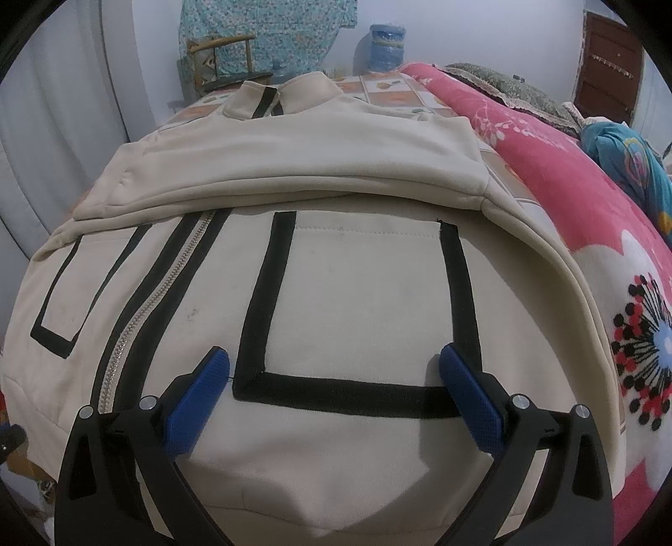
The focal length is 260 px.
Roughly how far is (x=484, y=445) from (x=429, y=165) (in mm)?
181

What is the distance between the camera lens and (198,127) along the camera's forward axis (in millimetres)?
321

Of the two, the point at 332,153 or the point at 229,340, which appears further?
the point at 332,153

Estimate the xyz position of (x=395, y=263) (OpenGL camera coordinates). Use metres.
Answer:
(0.037, 0.008, -0.150)

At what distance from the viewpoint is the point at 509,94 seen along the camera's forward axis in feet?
1.381

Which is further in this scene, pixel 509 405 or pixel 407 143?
pixel 407 143

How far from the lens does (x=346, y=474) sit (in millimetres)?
85

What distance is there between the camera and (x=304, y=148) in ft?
0.761

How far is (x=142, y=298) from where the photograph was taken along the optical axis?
13.3 cm

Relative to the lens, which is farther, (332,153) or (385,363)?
(332,153)

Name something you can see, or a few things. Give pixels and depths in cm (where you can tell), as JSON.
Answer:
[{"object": "pink floral blanket", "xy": [588, 235]}, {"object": "shiny metal zipper", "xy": [147, 311], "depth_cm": 12.7}]

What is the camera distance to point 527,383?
0.326 feet

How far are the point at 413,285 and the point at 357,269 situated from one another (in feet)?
0.108

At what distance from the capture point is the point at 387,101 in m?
0.411

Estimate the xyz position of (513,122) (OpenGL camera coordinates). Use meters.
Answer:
(0.303, 0.261, -0.297)

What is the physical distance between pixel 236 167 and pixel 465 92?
53.4 cm

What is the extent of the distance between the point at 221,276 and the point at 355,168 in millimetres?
120

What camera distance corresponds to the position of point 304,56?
4.948 ft
